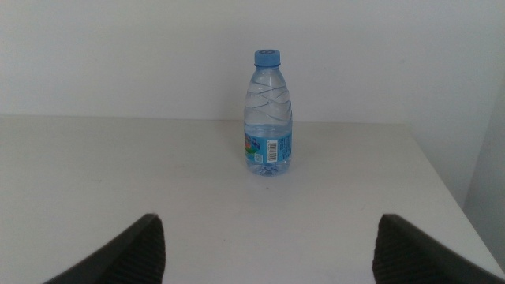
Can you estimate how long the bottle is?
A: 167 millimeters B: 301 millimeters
A
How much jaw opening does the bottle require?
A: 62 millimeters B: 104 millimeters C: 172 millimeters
A
